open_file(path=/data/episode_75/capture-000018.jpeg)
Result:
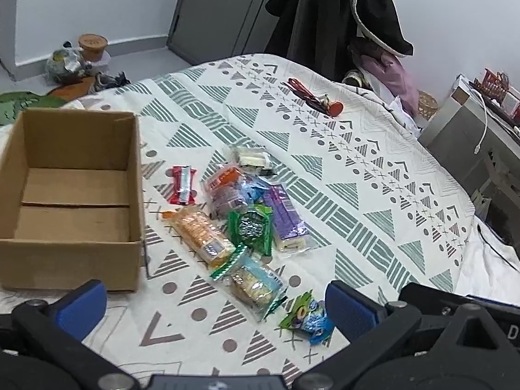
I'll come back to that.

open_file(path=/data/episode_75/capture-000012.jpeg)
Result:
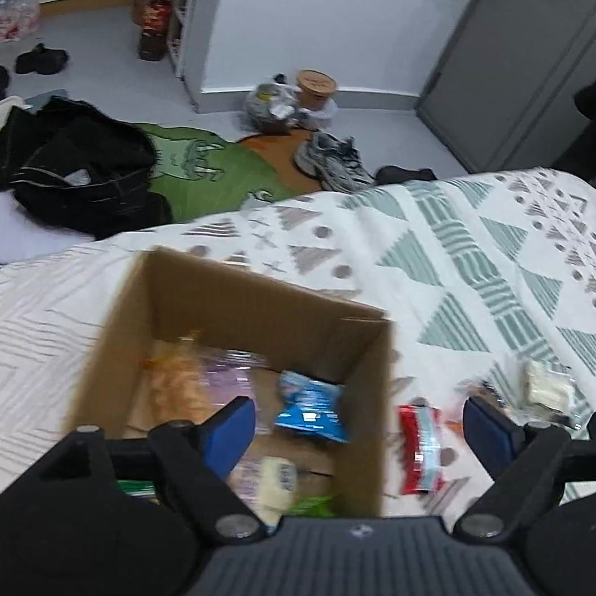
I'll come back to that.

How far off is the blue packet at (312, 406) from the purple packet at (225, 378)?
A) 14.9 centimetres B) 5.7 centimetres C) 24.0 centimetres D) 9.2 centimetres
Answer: B) 5.7 centimetres
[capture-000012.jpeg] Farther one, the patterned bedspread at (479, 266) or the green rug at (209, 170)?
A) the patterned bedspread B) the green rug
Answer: B) the green rug
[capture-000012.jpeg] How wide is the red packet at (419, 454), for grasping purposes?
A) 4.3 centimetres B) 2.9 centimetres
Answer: B) 2.9 centimetres
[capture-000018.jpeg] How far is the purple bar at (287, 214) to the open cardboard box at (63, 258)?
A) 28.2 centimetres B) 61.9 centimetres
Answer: A) 28.2 centimetres
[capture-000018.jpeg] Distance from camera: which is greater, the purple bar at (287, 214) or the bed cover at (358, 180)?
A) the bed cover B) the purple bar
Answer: A) the bed cover
